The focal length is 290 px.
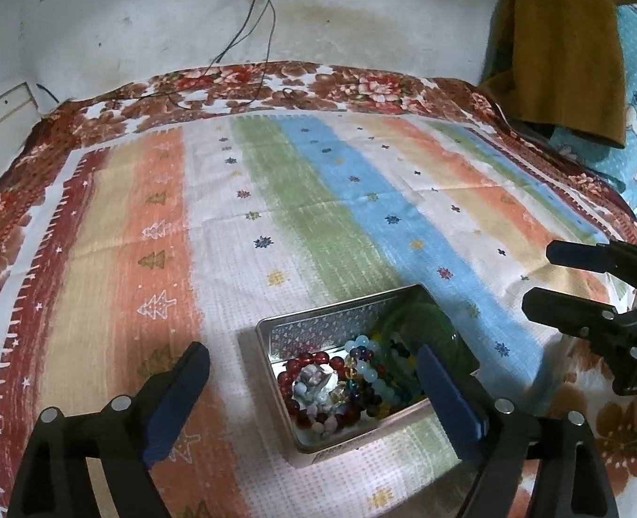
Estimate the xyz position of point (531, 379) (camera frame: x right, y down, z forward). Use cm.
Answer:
(23.6, 13.0, 23.3)

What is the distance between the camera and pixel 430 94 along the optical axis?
1.001 metres

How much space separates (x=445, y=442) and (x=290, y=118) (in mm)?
735

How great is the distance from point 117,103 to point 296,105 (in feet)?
1.939

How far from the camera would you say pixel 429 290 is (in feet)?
1.036

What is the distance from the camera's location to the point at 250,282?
11.70 inches

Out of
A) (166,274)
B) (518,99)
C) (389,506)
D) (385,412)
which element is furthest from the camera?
(518,99)

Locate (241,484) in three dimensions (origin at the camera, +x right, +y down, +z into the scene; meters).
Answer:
(-0.054, 0.159, 0.153)

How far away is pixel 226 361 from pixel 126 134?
676 millimetres

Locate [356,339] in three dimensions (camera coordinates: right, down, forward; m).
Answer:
(0.034, 0.071, 0.248)

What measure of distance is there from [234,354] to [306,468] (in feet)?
0.377

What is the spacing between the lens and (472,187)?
53.8cm

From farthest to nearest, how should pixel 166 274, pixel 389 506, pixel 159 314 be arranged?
pixel 166 274, pixel 159 314, pixel 389 506

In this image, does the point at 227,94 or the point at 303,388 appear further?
the point at 227,94

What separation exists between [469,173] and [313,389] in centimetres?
60.4

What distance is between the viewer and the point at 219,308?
265 mm

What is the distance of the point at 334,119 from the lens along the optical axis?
2.332ft

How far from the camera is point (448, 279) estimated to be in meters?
0.331

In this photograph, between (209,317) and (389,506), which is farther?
(209,317)

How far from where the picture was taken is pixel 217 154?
19.79 inches

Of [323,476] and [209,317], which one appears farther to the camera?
[209,317]

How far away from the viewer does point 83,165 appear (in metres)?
0.456

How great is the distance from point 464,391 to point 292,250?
0.278 meters
